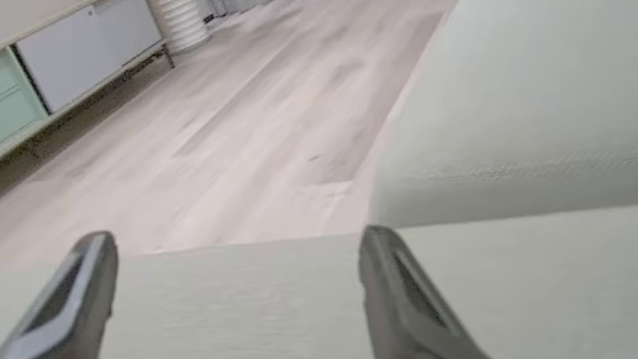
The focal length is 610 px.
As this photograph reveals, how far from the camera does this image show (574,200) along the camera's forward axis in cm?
50.5

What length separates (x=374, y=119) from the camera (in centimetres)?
163.4

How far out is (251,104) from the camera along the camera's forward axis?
212.2 centimetres

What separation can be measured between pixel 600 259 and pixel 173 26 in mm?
3144

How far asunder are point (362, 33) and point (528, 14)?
1.659 meters

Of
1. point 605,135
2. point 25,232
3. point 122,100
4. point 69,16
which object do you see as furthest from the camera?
point 122,100

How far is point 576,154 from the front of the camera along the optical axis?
0.519 m

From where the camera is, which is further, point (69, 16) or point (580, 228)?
point (69, 16)

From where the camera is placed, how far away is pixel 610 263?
0.345m

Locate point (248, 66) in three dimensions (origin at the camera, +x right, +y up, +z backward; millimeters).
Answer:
(-306, 487, -2619)

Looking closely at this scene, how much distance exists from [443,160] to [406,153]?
5.1 cm

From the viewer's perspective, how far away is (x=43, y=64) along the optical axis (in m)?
2.328

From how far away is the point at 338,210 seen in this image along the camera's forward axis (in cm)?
128.4

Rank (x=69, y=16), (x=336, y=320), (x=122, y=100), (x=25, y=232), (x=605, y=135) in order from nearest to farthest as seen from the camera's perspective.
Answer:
1. (x=336, y=320)
2. (x=605, y=135)
3. (x=25, y=232)
4. (x=69, y=16)
5. (x=122, y=100)

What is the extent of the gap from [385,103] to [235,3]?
2566 mm

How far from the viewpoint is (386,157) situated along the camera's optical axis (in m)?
0.646

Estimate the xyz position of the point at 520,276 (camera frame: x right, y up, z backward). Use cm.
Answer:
(10.9, -5.4, -35.2)

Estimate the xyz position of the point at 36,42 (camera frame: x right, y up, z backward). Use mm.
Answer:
(-1123, 550, -2315)

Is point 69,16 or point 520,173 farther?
point 69,16

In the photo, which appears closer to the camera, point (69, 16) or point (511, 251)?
point (511, 251)

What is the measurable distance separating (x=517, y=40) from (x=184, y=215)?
3.220 ft

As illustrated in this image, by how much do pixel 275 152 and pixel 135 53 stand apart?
1.511 meters

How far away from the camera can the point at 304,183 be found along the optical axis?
1.450 metres
